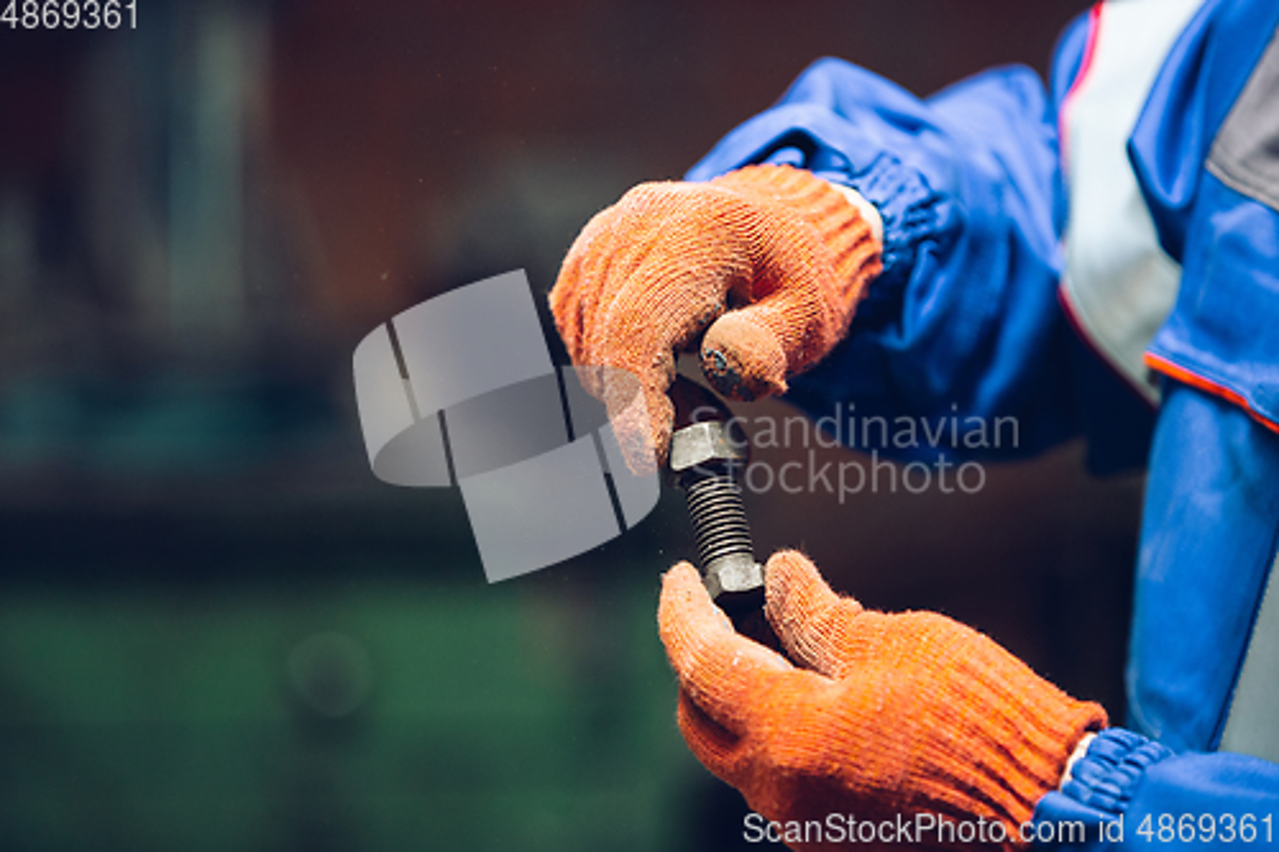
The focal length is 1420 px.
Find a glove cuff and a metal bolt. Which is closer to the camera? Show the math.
Glove cuff: at (1006, 743), depth ≈ 58.7 cm
Metal bolt: at (720, 512), depth ≈ 64.9 cm
Depths: 58.7 < 64.9
Closer: glove cuff
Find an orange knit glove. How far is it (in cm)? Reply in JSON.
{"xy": [863, 710], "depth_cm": 59.1}
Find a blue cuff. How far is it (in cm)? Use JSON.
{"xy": [891, 203], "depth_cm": 78.2}
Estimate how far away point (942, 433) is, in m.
0.871
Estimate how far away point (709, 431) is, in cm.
66.3
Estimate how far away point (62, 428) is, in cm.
81.9
